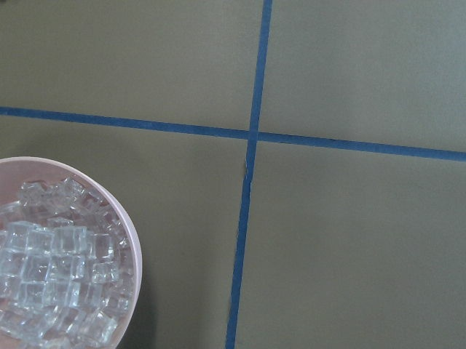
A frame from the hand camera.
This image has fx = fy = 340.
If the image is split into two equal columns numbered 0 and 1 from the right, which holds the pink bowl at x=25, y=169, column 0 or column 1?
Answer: column 1
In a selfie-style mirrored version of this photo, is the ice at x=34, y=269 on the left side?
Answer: no
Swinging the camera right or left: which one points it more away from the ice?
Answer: right
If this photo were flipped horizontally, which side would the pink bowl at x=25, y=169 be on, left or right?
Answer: right
